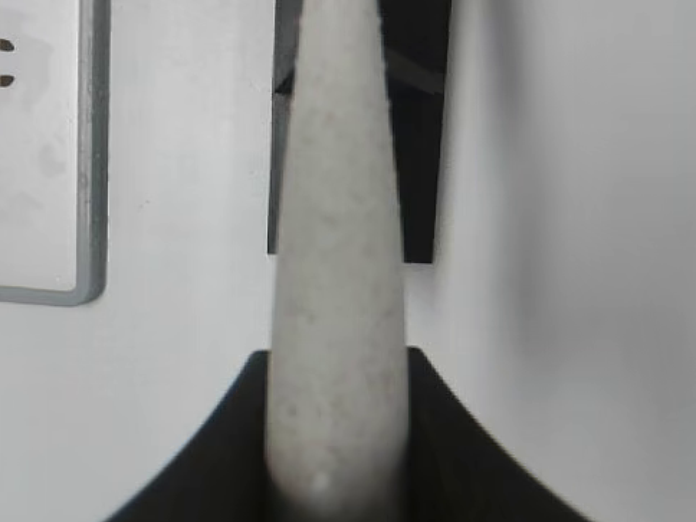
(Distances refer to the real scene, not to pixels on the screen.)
Kindly provide the distance between pixel column 445, row 437 and pixel column 38, row 120. Tell me briefly. Roughly 0.302m.
Find the depth of pixel column 445, row 437. Tell me briefly. 0.088m or so.
Give me the range from the camera to pixel column 180, row 358. Tell me briefly. About 0.349m from the camera.
How far does the camera sit from pixel column 565, row 275? Tell me briefly. 0.330m, roughly.
What distance is pixel column 148, row 321 from the camera at? Tell me briefly. 0.348m.
distance camera pixel column 95, row 298
Tell me briefly. Somewhere near 0.347m.
